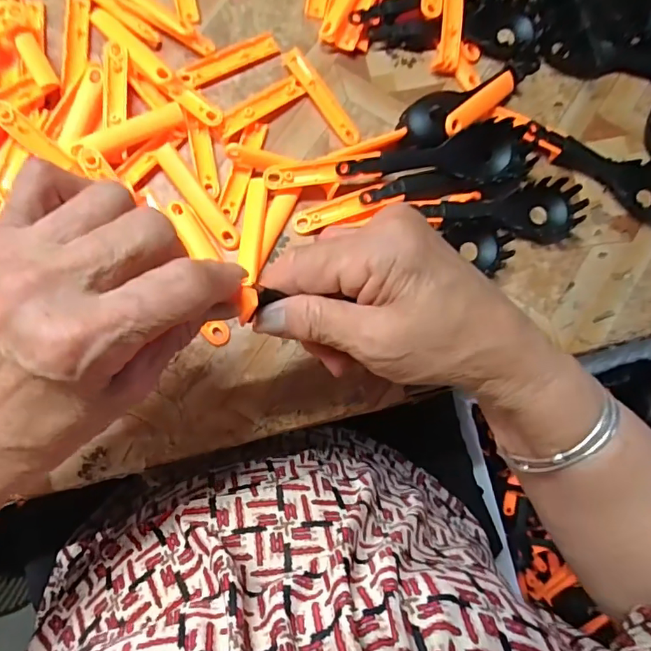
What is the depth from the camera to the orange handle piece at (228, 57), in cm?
33.2
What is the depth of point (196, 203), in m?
0.313
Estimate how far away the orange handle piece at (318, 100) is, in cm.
33.5
